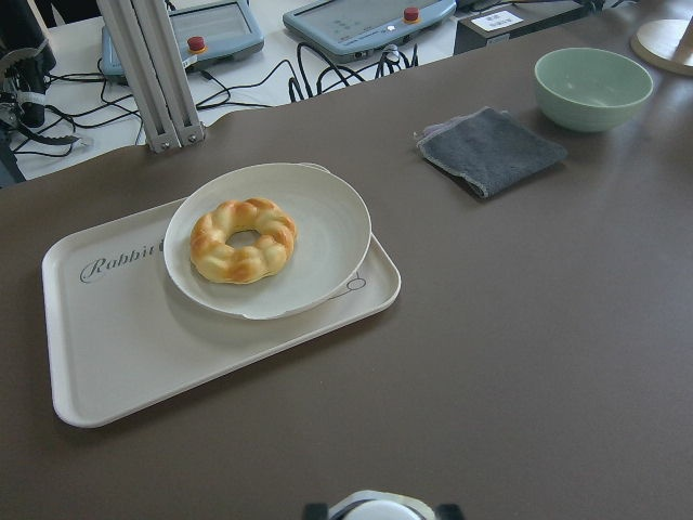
Query: The spot at pixel [471, 503] vs the spot at pixel [120, 375]: is the first one nearer the camera? Reply YES or NO.
Result: YES
Query: Is the spot at pixel [41, 483] set back farther from the camera than the spot at pixel [410, 104]? Reply YES or NO.
Result: NO
Query: Could you tell me how far apart the spot at pixel [120, 375] and the spot at pixel [41, 483] really are? Answer in inches. No need to be exact. Just the number.
Result: 4
Query: Based on this photo, what's the distance between the spot at pixel [593, 360] and the spot at pixel [410, 104]? Answer in inches. No need to be exact. Just the number.
Result: 16
Query: Find the distance between the spot at pixel [54, 191] and the spot at pixel [421, 128]. Answer in inches. No need to be exact. Just the number.
Result: 17
